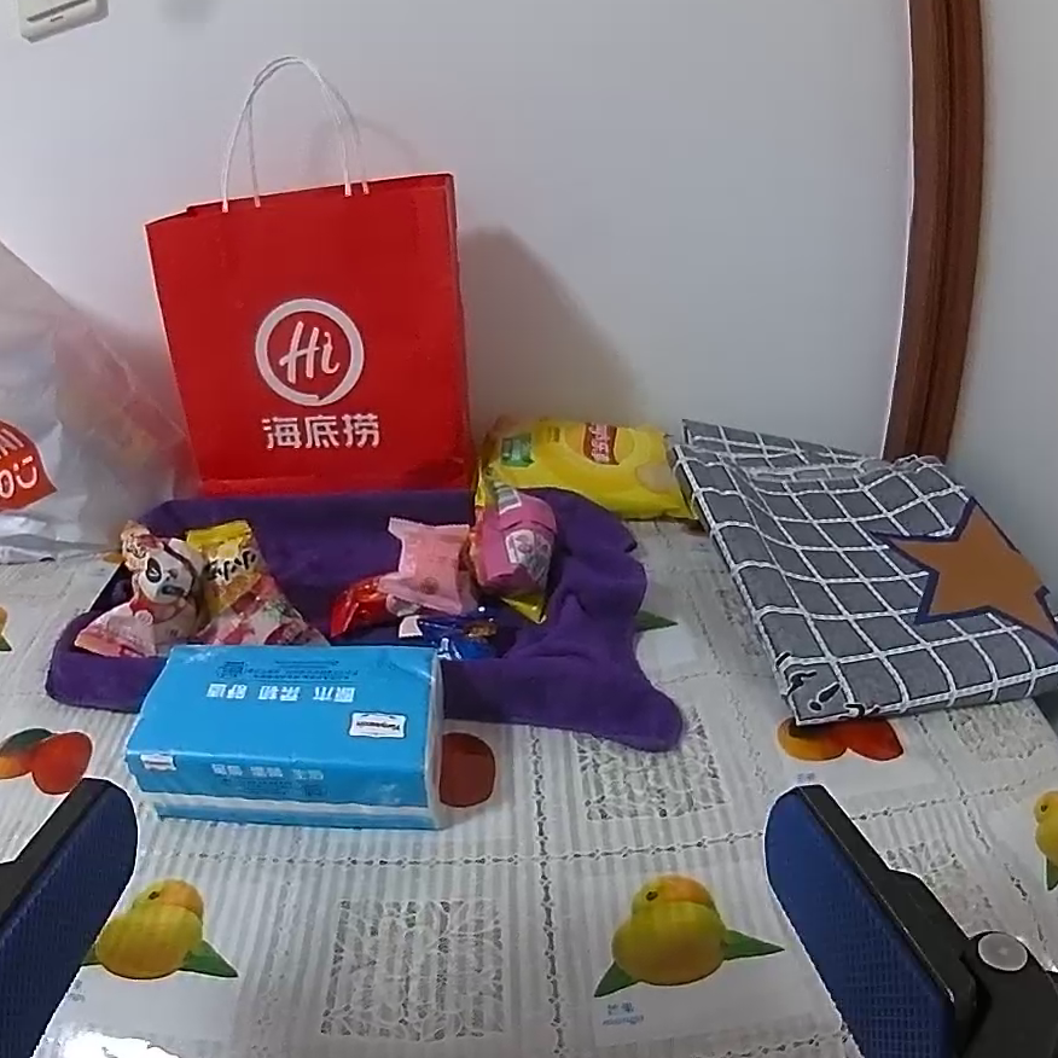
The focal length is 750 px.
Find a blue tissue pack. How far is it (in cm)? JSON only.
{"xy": [294, 750], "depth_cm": 33.6}
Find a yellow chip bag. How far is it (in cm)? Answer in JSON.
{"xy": [589, 460], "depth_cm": 60.2}
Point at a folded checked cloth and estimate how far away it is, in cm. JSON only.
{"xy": [873, 563], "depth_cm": 49.9}
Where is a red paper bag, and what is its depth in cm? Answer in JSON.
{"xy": [318, 346], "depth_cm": 52.6}
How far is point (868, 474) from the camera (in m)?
0.599
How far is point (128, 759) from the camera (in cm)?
33.9
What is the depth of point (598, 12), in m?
0.482
